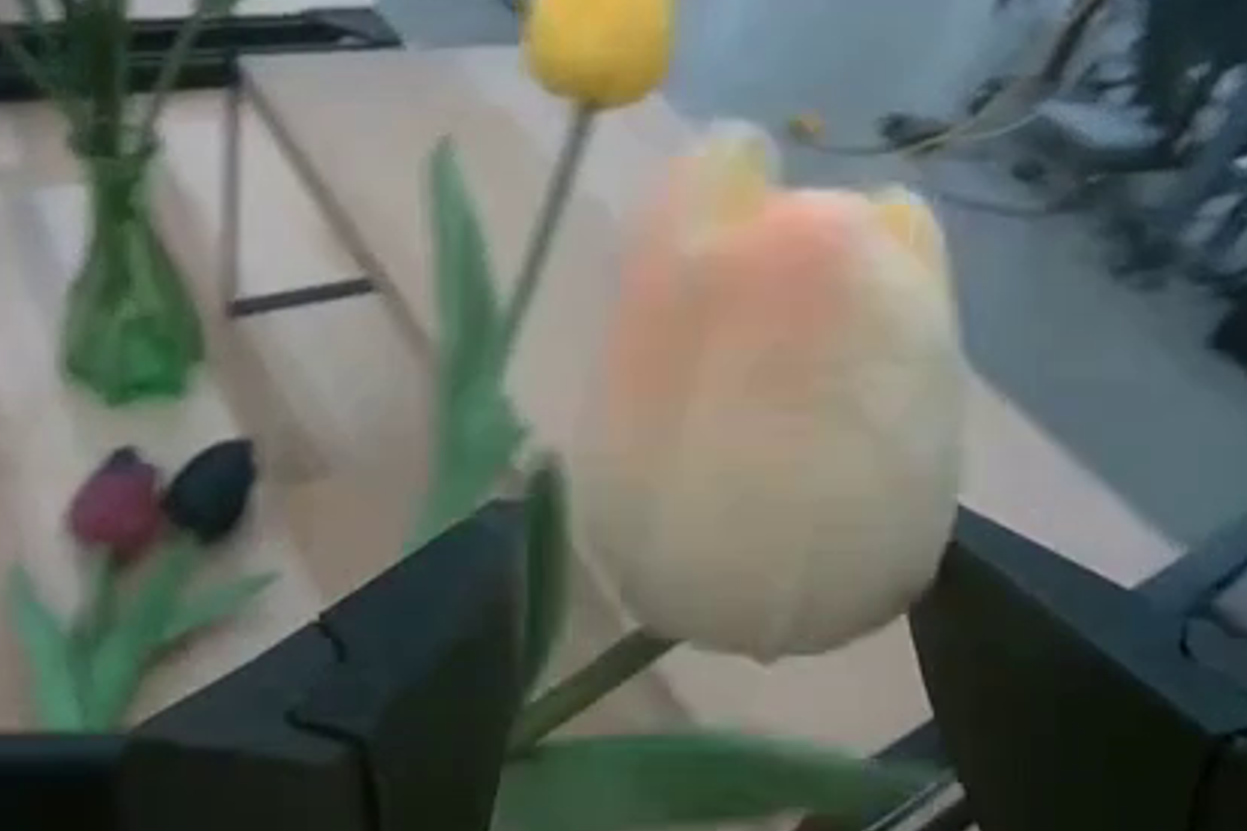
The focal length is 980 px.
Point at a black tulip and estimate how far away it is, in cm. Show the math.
Position in the image: (209, 495)
Endpoints: (181, 526), (251, 456)
Apparent span = √((251 − 181)² + (526 − 456)²) = 99 px
Real span ≈ 4.0 cm
Distance from the camera = focal length × real span ÷ apparent span = 980 × 4.0 ÷ 99 = 39.6 cm
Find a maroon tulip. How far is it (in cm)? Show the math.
Position in the image: (115, 516)
Endpoints: (89, 476), (153, 540)
Apparent span = √((153 − 89)² + (540 − 476)²) = 91 px
Real span ≈ 3.7 cm
Distance from the camera = focal length × real span ÷ apparent span = 980 × 3.7 ÷ 91 = 39.8 cm
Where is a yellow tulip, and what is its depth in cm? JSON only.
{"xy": [597, 43], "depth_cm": 25.1}
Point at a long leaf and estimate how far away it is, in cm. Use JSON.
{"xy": [34, 621], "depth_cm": 36.7}
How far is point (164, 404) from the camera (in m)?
0.468
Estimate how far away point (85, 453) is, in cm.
43.7
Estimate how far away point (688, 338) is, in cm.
8.8
